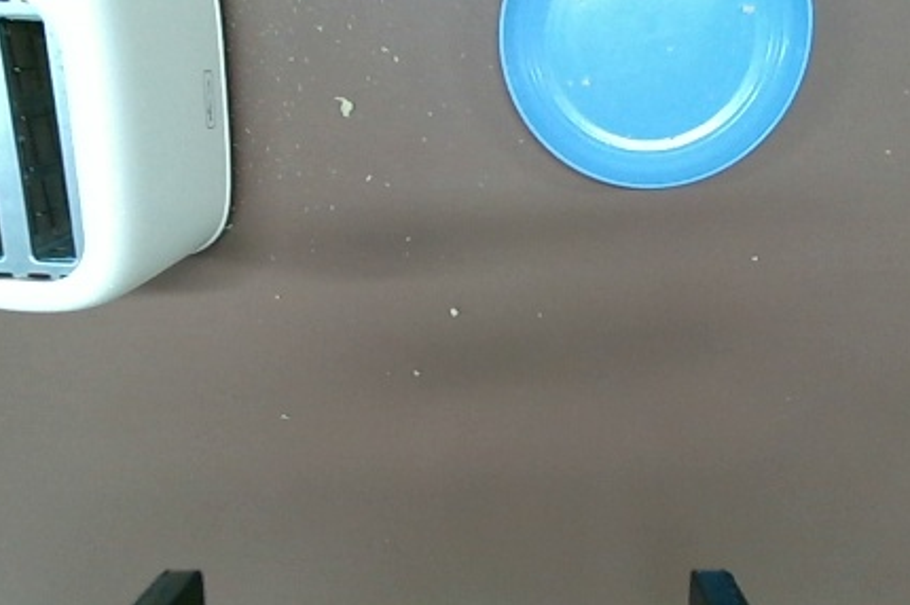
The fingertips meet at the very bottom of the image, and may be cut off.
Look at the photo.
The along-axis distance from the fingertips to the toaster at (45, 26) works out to 10 in.
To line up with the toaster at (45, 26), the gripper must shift left.
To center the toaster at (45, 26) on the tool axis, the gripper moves 9 in left and 7 in up.
